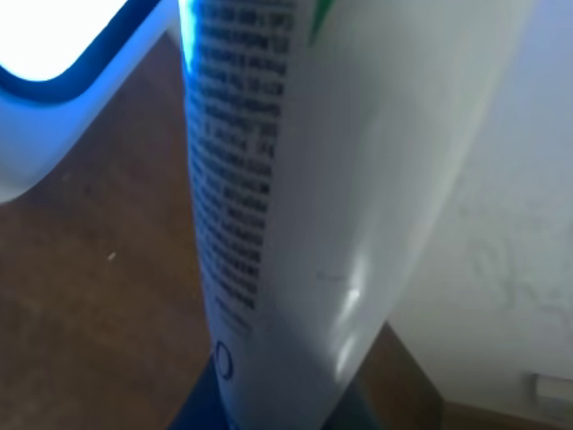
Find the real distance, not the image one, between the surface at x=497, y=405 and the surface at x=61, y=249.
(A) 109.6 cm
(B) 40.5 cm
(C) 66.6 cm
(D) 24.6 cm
(C) 66.6 cm
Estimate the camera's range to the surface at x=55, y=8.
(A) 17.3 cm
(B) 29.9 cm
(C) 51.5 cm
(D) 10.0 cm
(D) 10.0 cm
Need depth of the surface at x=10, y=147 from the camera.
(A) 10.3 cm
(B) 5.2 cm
(A) 10.3 cm
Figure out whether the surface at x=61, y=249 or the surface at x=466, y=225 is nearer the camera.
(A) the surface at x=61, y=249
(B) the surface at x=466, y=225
(A) the surface at x=61, y=249
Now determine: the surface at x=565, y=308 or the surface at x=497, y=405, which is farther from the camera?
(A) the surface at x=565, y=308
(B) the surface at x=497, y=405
(B) the surface at x=497, y=405
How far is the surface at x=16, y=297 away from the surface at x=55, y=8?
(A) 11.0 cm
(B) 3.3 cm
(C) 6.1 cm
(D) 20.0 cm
(A) 11.0 cm
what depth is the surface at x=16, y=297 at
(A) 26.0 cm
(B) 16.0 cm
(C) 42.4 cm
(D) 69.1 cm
(B) 16.0 cm
